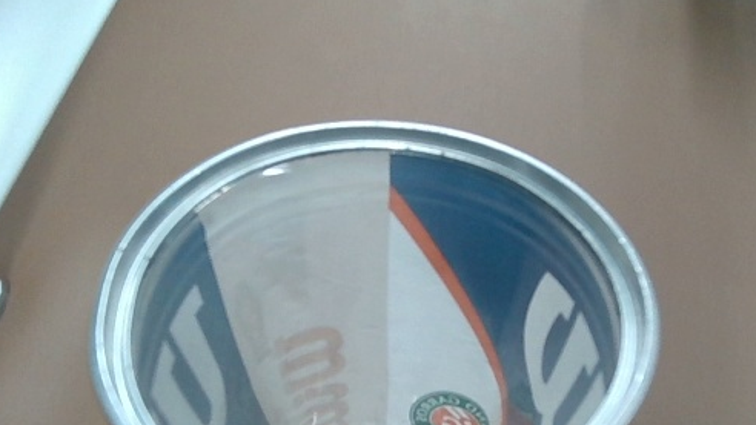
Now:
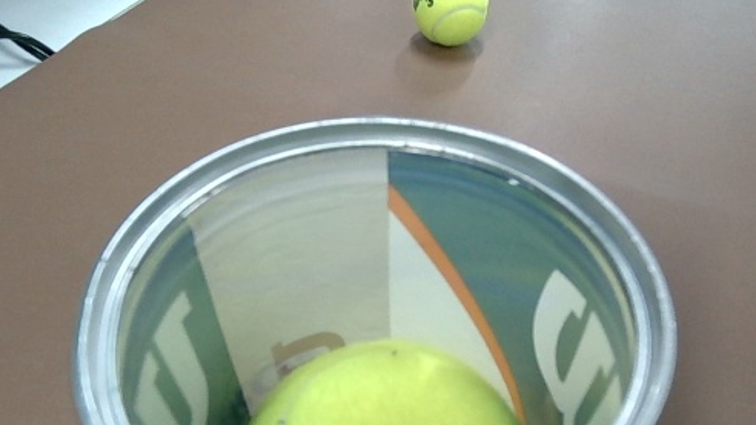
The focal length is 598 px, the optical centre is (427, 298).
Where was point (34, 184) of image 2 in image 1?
[217, 49]
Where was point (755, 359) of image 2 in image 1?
[753, 106]
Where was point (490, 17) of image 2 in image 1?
out of view
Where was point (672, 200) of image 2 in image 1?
out of view
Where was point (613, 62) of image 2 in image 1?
out of view
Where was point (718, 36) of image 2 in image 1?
out of view
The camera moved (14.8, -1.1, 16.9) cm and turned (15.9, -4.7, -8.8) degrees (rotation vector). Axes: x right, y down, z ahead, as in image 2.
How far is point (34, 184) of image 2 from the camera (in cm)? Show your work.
In image 1: (217, 49)
Lens distortion: small
With the camera's turn undone = (217, 49) rotated by (-15.9, 4.7, 8.8) degrees = (309, 208)
Disparity in x = 309 − 34 = 275 px
Pixels from centre = 309 − 427 = -118 px
Depth = (focal length × move right − pixels from centre × move ahead) ÷ disparity = (598 × 14.8 − (-118) × 16.9) ÷ 275 = (8850.4 − (-1994.2)) ÷ 275 = 10844.6 ÷ 275 = 39.4 cm
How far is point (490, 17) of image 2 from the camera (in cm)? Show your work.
In image 1: out of view, so can't triangulate
Depth by eye ≈ 58.3 cm
